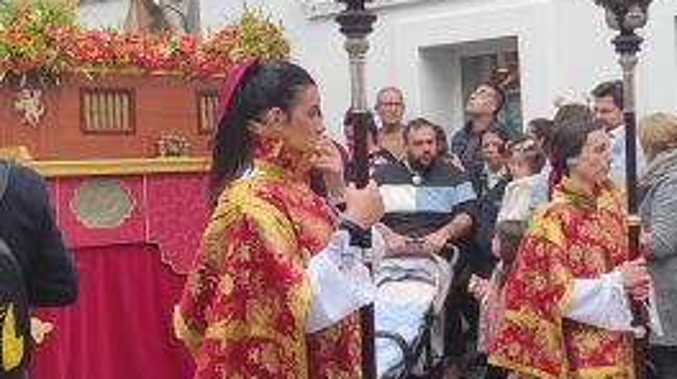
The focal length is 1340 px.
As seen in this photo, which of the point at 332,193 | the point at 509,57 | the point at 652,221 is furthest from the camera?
the point at 509,57

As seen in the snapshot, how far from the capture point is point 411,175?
8277mm

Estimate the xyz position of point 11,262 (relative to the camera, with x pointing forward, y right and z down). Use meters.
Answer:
(3.54, -0.86, 0.19)

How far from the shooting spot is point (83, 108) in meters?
7.82

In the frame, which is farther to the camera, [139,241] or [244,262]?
[139,241]

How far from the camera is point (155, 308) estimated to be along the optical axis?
7918 millimetres

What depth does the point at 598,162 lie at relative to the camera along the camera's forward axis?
193 inches

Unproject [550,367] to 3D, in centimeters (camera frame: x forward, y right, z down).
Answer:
(485, 77, 65)

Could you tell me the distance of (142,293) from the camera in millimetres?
7847

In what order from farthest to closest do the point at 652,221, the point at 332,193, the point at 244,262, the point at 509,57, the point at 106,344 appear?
the point at 509,57
the point at 106,344
the point at 652,221
the point at 332,193
the point at 244,262

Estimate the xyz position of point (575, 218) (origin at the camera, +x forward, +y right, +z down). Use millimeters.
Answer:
(4928, 876, 109)

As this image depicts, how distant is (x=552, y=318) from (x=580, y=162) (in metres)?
0.58

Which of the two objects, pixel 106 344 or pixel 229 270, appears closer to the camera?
pixel 229 270

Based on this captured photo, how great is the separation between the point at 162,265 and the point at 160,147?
2.44 feet

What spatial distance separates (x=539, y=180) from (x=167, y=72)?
2.41 m

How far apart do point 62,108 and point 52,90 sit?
0.12m

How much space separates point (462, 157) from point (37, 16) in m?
3.17

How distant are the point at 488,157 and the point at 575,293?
12.6ft

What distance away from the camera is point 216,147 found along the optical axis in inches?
150

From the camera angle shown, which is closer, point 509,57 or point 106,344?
point 106,344

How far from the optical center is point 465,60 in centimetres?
1091

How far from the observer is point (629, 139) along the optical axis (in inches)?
191

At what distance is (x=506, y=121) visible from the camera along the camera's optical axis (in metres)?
10.4
